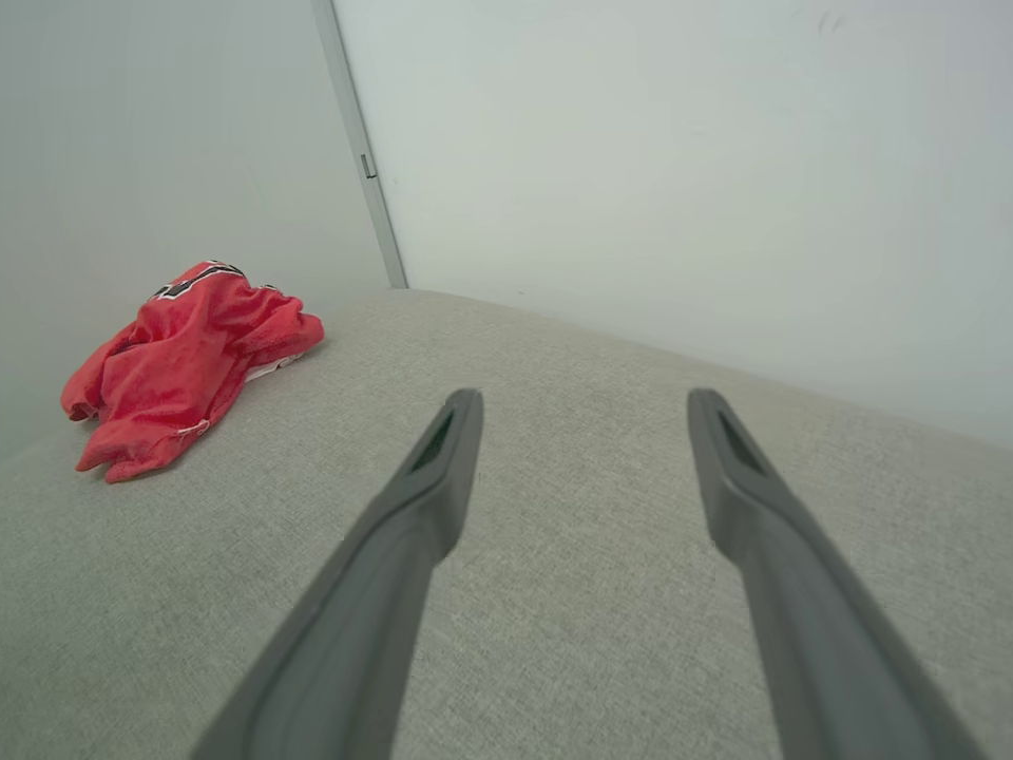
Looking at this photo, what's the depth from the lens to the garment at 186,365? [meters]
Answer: Approximately 0.374 meters.
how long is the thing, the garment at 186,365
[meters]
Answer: Approximately 0.176 meters.
